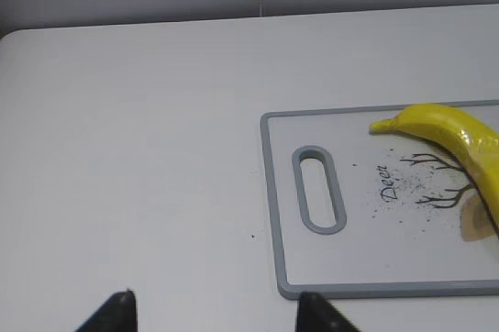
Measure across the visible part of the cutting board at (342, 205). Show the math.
Physical span ≈ 18.9 cm
Edge pixels: (269, 209), (477, 198)
Span in pixels = √((477 − 269)² + (209 − 198)²) = 208 px
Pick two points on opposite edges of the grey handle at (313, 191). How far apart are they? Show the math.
Physical span ≈ 4.1 cm
Edge pixels: (297, 195), (338, 185)
Span in pixels = √((338 − 297)² + (195 − 185)²) = 42 px
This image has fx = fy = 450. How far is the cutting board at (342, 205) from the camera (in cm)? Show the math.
Depth = focal length × physical span / span in pixels = 450 × 18.9 / 208 = 40.9 cm
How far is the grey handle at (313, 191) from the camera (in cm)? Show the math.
Depth = focal length × physical span / span in pixels = 450 × 4.1 / 42 = 43.9 cm
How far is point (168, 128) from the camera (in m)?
0.51
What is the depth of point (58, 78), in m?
0.59
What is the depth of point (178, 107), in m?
0.54
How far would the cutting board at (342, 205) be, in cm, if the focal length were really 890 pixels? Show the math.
Depth = focal length × physical span / span in pixels = 890 × 18.9 / 208 = 80.9 cm
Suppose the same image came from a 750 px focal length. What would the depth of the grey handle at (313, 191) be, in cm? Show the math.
Depth = focal length × physical span / span in pixels = 750 × 4.1 / 42 = 73.2 cm
